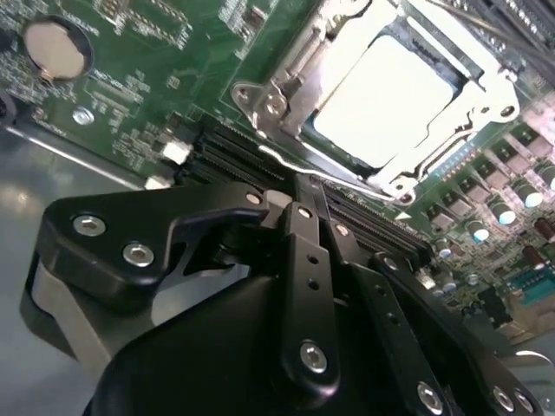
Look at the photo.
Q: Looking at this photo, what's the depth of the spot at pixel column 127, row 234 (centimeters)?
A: About 7.4cm.
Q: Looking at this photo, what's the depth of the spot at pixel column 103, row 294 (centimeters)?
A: About 6.7cm.
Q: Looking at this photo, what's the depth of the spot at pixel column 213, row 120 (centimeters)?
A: About 14.7cm.
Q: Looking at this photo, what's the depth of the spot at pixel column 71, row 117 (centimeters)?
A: About 14.9cm.
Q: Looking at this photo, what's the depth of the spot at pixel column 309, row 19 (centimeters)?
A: About 12.1cm.
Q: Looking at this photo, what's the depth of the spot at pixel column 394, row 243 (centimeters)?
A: About 19.3cm.
